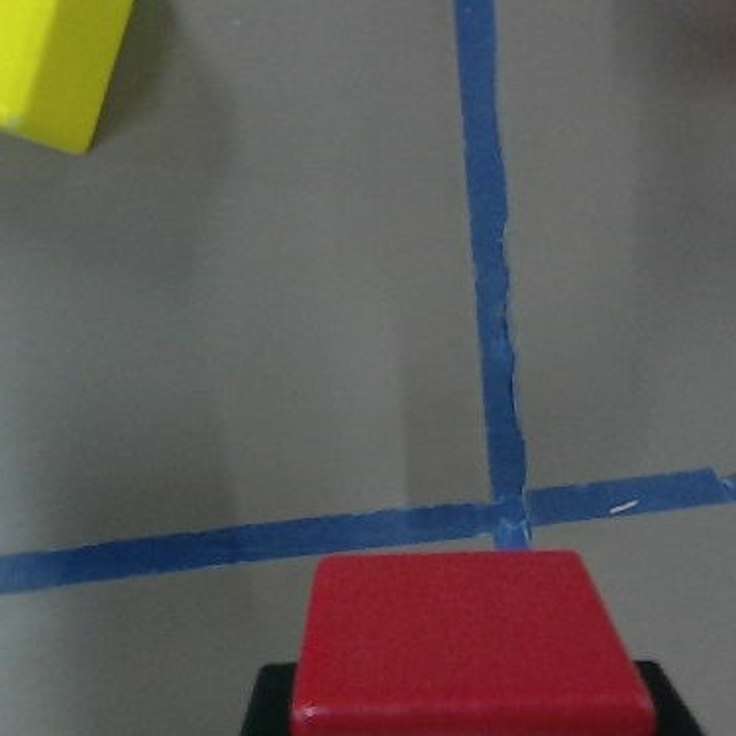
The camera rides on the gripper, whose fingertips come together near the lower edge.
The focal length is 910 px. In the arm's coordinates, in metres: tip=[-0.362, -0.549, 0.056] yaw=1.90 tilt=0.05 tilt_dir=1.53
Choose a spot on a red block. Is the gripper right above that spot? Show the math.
Red block: at (473, 717)
Spot straight below the gripper: (456, 711)
Error right in the image ≈ -0.001 m
Error up in the image ≈ 0.016 m
Image right, in the arm's axes = (cos(yaw), sin(yaw)) = (cos(1.90), sin(1.90)) = (-0.323, 0.946)
Image up, in the arm's axes = (-sin(yaw), cos(yaw)) = (-0.946, -0.323)
Move = error right × image right + error up × image up = -0.001 × (-0.323, 0.946) + 0.016 × (-0.946, -0.323) = (-0.015, -0.006) m
Target = tip + move = (-0.362, -0.549) + (-0.015, -0.006) = (-0.377, -0.555) m
Length of the move = √((-0.015)² + (-0.006)²) = 0.016 m
Lined up (within 0.02 m)? 0.016 < 0.02, so yes
